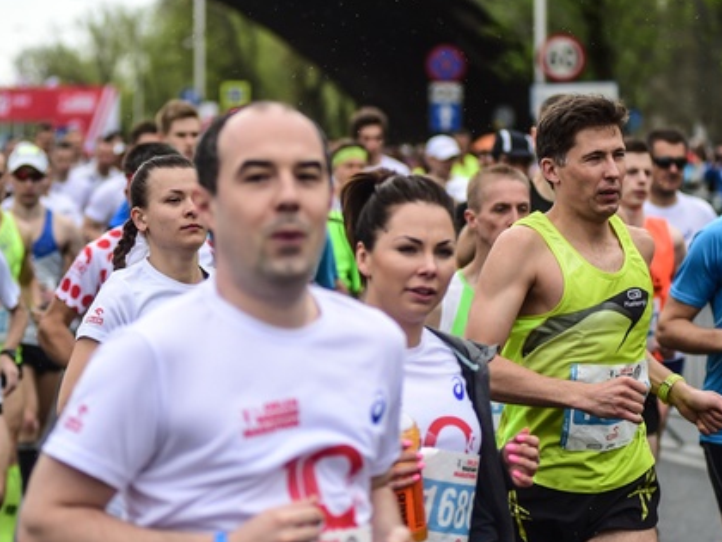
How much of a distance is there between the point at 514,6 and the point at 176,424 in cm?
2935

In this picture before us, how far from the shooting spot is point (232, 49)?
2702 inches

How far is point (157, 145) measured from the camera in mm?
7922

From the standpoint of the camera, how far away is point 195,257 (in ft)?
20.5

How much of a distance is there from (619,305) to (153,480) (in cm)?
286

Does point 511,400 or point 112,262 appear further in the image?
point 112,262

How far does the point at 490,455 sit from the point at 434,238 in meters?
0.58

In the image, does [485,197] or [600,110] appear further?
[485,197]

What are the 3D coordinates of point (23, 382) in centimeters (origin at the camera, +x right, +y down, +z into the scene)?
(-188, 62, 1109)

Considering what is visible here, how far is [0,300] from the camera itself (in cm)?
978

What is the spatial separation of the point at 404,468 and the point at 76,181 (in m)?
19.3

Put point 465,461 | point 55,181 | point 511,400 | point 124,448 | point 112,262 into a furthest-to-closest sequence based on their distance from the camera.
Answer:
point 55,181 > point 112,262 > point 511,400 > point 465,461 > point 124,448

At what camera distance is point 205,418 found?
3.40m

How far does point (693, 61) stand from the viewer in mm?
36713

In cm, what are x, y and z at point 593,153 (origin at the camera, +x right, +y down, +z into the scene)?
(72, -36, 615)

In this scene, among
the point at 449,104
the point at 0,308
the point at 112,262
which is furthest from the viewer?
the point at 449,104

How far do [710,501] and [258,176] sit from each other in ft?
29.5

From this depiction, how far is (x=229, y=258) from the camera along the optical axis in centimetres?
345

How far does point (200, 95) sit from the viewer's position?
64737 mm

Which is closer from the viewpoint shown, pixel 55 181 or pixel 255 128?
pixel 255 128

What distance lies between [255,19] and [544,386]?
38.4 meters

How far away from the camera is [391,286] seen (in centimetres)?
494

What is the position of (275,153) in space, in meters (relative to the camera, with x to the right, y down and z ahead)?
(-0.15, -0.20, 3.42)
